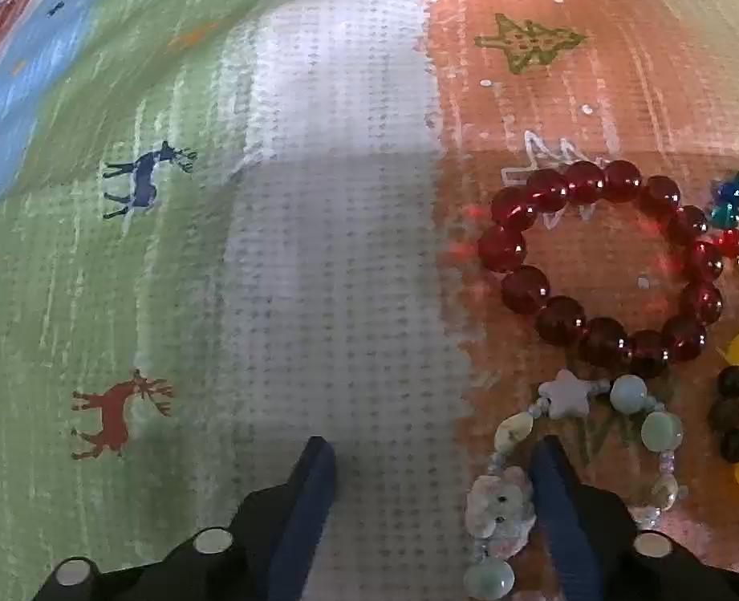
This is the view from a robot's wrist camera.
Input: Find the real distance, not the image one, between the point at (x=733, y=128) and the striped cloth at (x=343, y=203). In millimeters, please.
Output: approx. 145 millimeters
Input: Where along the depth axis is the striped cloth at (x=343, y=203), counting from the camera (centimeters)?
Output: approx. 14.5 centimeters
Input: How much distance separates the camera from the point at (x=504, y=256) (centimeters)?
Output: approx. 12.8 centimeters
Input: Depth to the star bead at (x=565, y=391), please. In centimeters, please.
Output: approx. 11.5 centimeters
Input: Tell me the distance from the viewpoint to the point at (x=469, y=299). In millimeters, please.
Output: approx. 130 millimeters
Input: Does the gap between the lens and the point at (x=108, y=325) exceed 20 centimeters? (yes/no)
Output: no
